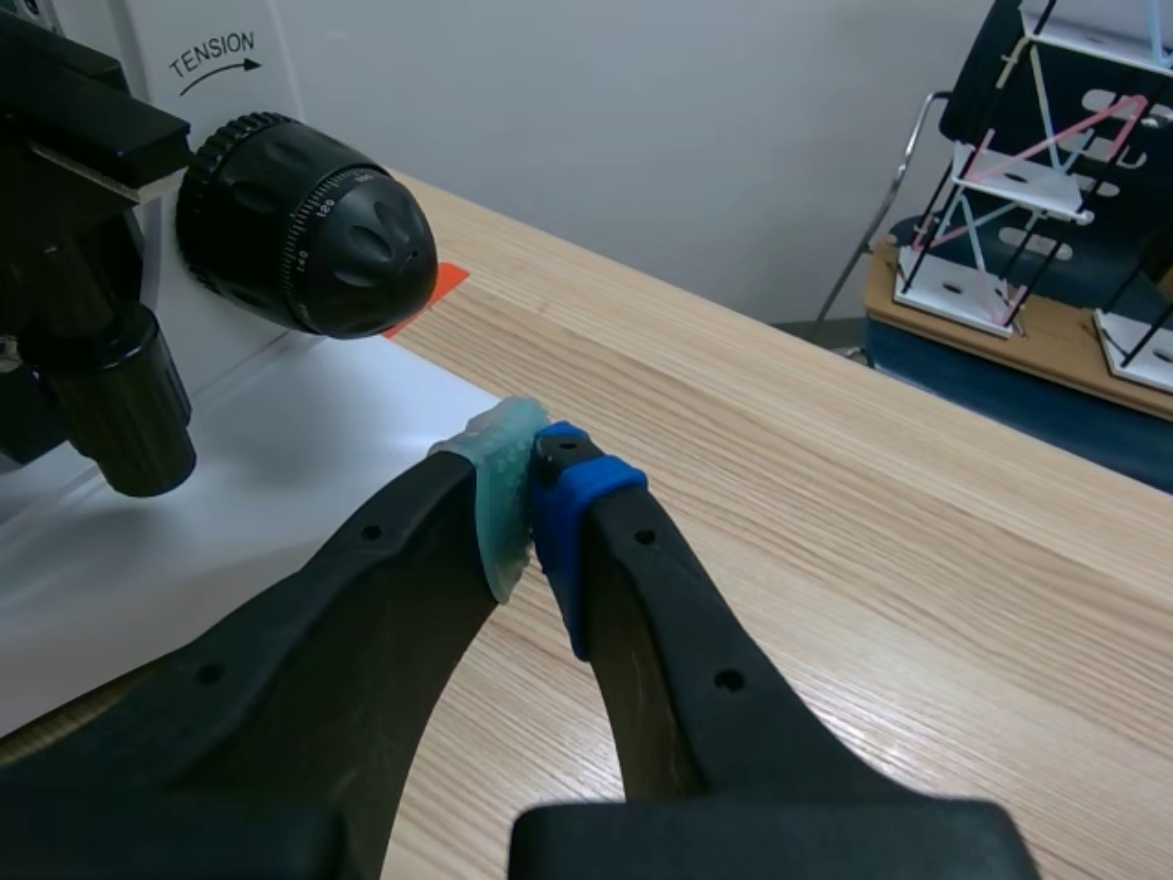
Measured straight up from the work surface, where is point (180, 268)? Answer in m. 0.12 m
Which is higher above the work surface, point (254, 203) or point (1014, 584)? point (254, 203)
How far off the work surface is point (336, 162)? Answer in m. 0.15 m
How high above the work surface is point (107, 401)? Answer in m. 0.12 m
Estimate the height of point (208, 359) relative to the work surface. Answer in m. 0.08 m
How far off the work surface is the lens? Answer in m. 0.25 m
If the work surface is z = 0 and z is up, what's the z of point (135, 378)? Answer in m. 0.13 m
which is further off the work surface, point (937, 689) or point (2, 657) point (2, 657)
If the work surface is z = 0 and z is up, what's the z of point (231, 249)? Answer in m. 0.13 m
